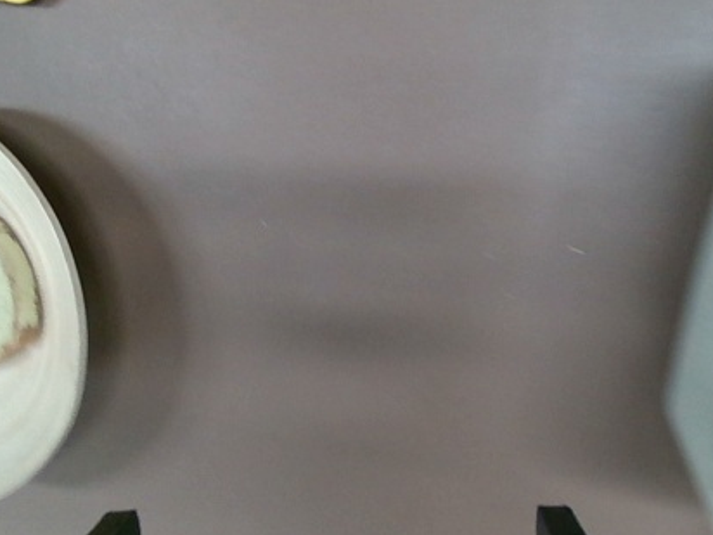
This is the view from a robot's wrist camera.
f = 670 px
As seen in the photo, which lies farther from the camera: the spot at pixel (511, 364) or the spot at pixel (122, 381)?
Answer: the spot at pixel (122, 381)
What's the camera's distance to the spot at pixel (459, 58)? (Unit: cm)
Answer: 40.6 cm
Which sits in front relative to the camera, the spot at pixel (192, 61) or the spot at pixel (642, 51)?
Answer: the spot at pixel (642, 51)
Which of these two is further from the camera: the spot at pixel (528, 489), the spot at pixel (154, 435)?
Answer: the spot at pixel (154, 435)
